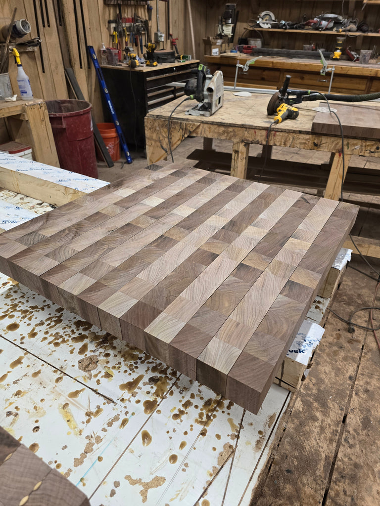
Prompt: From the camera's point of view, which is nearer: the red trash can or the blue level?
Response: The red trash can

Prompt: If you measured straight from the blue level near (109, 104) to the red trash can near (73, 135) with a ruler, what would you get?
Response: 0.87 m

